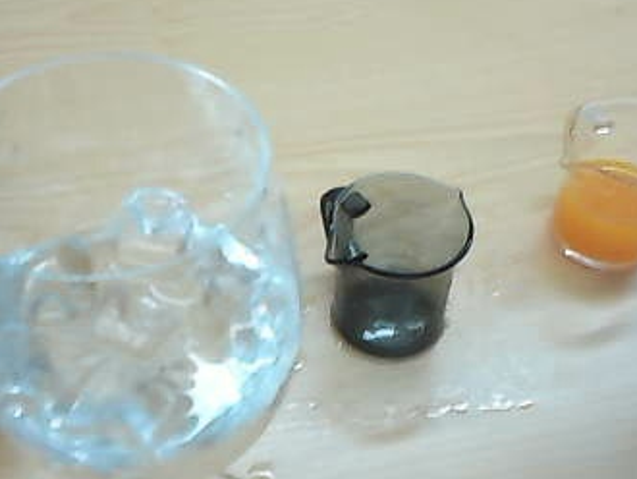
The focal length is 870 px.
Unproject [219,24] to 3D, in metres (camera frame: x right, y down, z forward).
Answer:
(-0.061, -0.132, 0.543)

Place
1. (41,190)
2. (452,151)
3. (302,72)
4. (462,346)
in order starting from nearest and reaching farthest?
(41,190) < (462,346) < (452,151) < (302,72)

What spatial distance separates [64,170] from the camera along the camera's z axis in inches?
7.71

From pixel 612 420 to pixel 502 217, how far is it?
0.394 feet

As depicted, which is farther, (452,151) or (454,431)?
(452,151)

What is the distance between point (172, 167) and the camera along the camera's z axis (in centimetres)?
20.4

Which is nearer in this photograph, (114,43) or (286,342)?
(286,342)

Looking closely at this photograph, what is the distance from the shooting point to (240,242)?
0.190 metres

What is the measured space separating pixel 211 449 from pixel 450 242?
0.177 metres

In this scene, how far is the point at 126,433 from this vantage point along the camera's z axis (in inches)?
7.33

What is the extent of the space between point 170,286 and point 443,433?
20.2cm

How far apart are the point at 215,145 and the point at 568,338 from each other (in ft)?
0.796

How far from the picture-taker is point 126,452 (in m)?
0.187

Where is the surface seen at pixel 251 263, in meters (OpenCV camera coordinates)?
(-0.015, 0.005, 0.192)

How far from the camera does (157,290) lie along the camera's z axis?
0.600ft

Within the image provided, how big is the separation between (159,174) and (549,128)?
1.089 ft

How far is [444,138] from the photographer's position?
1.575ft

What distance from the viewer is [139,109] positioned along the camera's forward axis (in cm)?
19.6

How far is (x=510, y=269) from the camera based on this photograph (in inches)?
16.40

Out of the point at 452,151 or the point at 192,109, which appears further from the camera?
the point at 452,151

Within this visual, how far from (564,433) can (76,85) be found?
0.833ft

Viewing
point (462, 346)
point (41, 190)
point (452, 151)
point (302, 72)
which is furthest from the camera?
point (302, 72)

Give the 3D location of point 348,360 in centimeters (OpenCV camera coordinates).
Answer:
(1.3, 5.2, 37.8)
